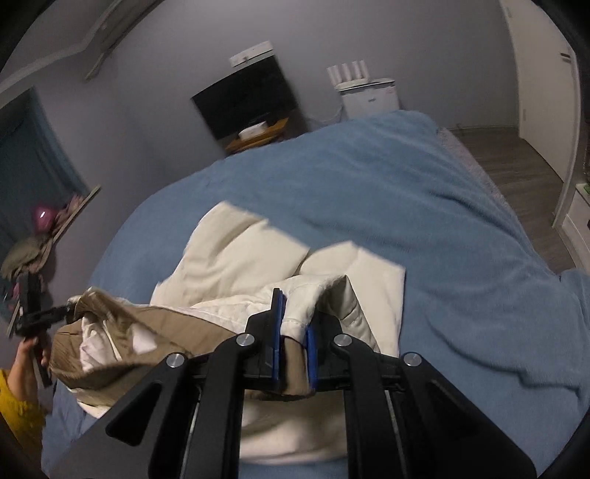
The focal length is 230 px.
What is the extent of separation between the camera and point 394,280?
31.7cm

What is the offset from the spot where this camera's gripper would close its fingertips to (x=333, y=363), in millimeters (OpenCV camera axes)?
(12, 6, -58)

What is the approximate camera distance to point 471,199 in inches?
12.85

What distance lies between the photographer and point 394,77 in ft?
3.759

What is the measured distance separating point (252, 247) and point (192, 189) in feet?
2.346

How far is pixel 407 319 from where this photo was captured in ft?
0.947

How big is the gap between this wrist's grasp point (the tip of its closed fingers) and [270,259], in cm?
26.5

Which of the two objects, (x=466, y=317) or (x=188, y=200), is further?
(x=188, y=200)

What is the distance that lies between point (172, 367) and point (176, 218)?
86.8 centimetres

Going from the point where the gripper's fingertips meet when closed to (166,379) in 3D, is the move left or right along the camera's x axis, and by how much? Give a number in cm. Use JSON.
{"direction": "left", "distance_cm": 4.2}

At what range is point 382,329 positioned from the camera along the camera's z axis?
26.2cm

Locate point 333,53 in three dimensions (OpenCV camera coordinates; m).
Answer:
(0.260, -1.240, 1.101)

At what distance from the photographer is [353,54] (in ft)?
3.550

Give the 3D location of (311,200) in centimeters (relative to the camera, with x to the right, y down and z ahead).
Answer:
(4.1, -9.9, 54.3)

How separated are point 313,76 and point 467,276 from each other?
153.4 cm

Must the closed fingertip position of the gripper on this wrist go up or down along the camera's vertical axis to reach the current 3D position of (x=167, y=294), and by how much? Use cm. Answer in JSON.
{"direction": "down", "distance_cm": 8.9}

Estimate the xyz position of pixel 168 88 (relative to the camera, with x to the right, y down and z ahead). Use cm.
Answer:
(-109.1, -133.6, 142.2)

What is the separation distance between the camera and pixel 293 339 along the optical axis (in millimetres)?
88

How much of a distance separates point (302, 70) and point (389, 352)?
1.627 metres

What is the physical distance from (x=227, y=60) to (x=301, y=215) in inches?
62.82

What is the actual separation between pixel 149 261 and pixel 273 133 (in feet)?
3.650

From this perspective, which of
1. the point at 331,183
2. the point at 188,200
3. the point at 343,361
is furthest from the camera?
the point at 188,200

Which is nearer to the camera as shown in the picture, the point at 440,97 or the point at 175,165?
the point at 440,97

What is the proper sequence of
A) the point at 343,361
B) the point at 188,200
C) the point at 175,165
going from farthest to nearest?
the point at 175,165
the point at 188,200
the point at 343,361

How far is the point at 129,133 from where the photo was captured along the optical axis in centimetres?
171.7

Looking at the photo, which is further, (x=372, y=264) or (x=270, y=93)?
(x=270, y=93)

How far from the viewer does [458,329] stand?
0.752 feet
